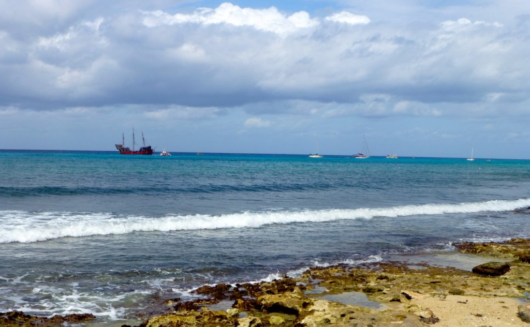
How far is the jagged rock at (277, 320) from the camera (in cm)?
890.2
